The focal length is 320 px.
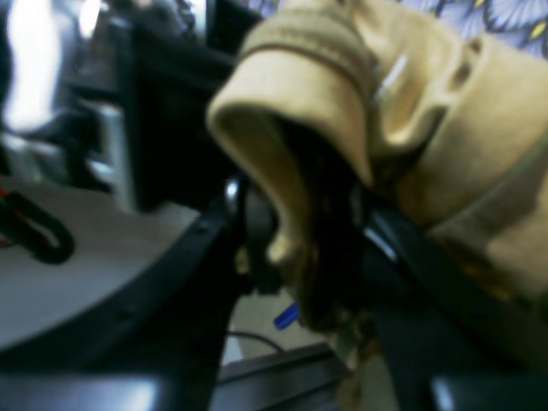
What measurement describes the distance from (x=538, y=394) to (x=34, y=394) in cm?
6.1

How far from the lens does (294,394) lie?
28.5 cm

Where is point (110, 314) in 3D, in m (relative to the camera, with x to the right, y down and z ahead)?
(-0.028, 0.019, 0.059)

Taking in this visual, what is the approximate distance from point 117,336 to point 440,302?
0.184 feet

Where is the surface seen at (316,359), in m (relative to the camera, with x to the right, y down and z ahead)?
(0.044, 0.155, 0.323)

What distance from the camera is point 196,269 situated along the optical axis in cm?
7.2

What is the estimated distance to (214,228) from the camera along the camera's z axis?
0.281ft

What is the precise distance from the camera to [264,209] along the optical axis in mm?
93

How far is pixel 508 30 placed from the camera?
0.145 meters

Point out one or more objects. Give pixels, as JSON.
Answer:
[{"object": "T-shirt", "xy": [517, 184]}]

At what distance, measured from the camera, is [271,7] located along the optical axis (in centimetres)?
29.3

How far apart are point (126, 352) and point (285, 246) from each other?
0.162ft

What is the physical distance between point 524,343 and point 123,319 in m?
0.066

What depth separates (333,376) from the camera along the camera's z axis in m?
0.320

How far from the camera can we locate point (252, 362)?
0.286 metres
